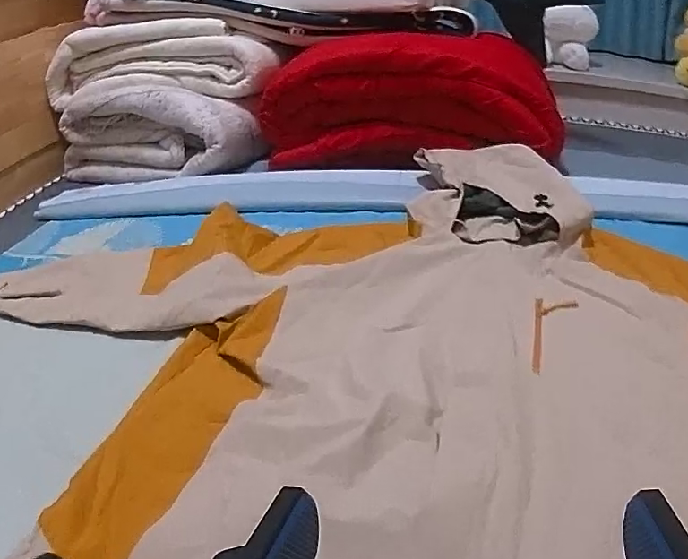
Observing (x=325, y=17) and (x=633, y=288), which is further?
(x=325, y=17)

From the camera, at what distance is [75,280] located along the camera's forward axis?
0.766m

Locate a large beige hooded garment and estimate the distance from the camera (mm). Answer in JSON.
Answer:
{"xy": [466, 425], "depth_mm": 433}

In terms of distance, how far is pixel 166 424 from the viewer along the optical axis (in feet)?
1.547

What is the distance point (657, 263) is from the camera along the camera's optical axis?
646 mm

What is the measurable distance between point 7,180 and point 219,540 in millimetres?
1153

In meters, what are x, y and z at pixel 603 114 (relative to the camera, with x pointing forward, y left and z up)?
(1.306, -0.658, 0.458)

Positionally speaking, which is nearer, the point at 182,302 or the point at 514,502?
the point at 514,502

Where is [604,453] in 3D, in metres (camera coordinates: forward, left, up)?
(0.385, -0.202, -0.136)

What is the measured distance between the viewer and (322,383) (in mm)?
498

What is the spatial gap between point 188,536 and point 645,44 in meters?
2.082

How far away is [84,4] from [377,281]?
126.9 centimetres

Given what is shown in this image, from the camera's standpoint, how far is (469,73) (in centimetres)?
89.1

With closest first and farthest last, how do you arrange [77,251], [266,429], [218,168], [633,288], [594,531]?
[594,531], [266,429], [633,288], [77,251], [218,168]

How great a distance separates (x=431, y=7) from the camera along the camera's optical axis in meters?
0.985

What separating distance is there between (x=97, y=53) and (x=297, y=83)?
1.885ft

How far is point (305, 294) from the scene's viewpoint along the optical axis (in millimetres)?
630

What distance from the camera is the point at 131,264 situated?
0.790 m
